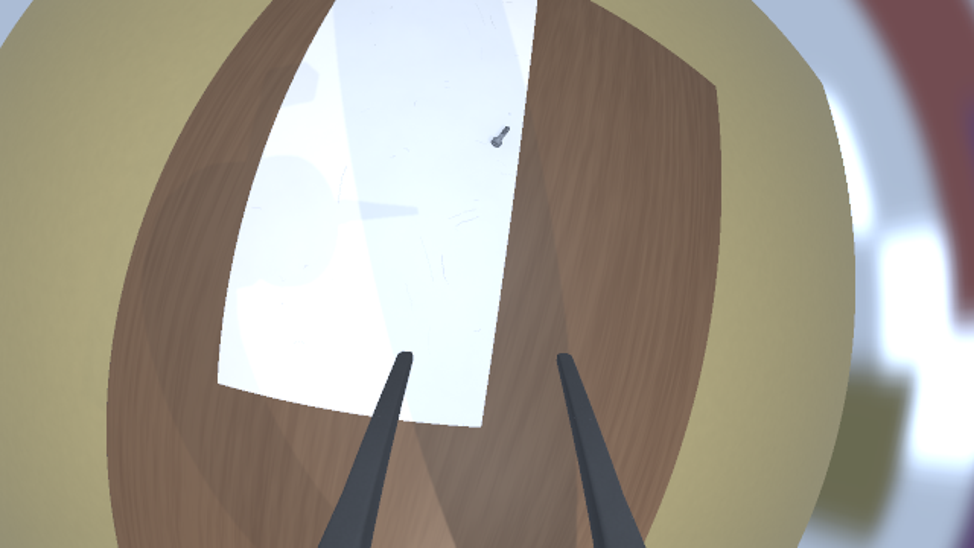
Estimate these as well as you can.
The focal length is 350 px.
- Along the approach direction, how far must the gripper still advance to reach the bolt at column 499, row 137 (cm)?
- 22.0 cm.
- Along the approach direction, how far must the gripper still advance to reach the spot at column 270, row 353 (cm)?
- 7.9 cm.
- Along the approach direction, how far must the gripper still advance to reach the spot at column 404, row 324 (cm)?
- 11.9 cm.
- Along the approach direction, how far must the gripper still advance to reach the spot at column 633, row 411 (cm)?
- 12.2 cm.
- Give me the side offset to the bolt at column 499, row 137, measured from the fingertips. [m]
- Right 0.012 m.
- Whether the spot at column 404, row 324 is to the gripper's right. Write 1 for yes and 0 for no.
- 0
